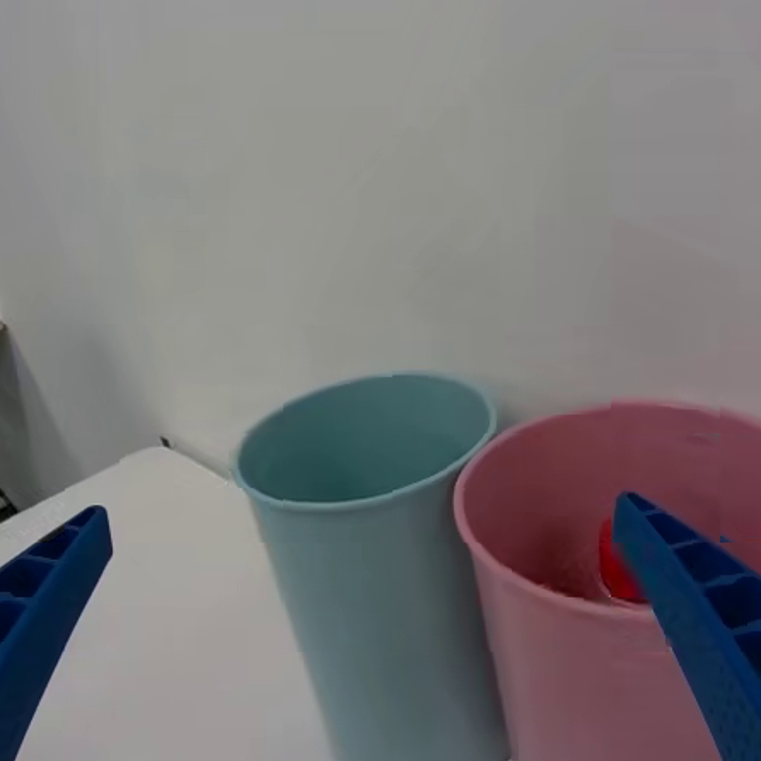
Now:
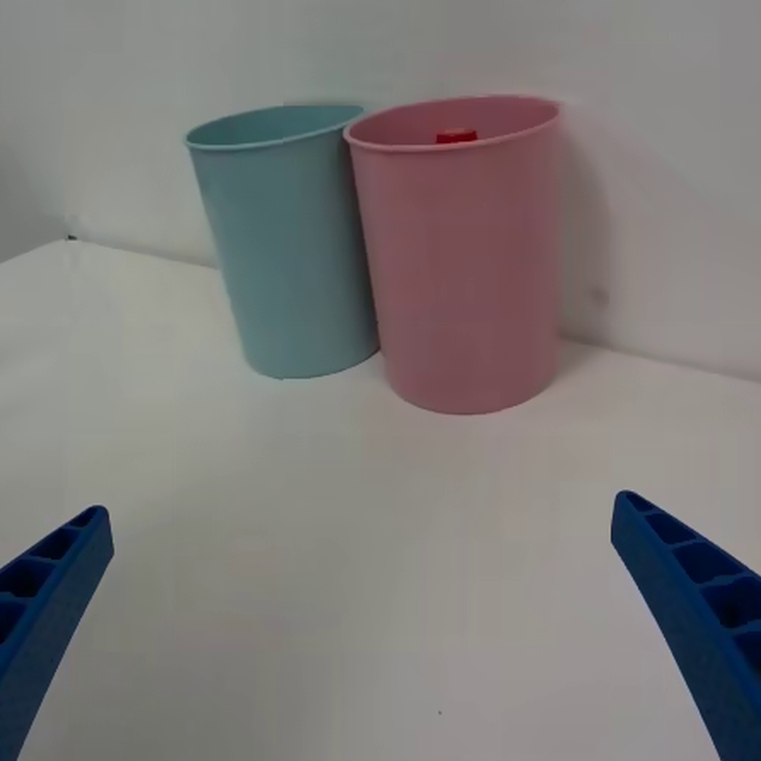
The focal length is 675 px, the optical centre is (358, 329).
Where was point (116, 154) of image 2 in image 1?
[206, 373]
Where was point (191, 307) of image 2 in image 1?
[274, 595]
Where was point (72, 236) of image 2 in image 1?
[165, 440]
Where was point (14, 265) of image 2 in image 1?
[101, 483]
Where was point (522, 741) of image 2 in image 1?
out of view
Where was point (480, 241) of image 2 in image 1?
[699, 745]
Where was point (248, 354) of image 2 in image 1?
[328, 731]
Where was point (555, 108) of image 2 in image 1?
out of view
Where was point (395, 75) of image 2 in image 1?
[536, 351]
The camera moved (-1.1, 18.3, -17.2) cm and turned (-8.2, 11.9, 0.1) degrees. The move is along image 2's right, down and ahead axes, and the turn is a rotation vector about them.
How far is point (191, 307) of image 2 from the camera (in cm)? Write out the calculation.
Match in image 1: (274, 595)
Lens distortion: small
Corrected for the turn = (274, 595) rotated by (8.2, -11.9, -0.1) degrees = (133, 498)
Shift in y = 498 - 307 = 191 px
Pixels from centre = 498 - 329 = 169 px
Depth = (focal length · move down - pixels from centre · move ahead) / shift = (675 · 18.3 - 169 · (-17.2)) / 191 = (12352.5 - (-2906.8)) / 191 = 15259.3 / 191 = 79.9 cm
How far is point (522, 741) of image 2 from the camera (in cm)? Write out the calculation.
Match in image 1: out of view, so can't triangulate
Estimated depth ≈ 31.5 cm
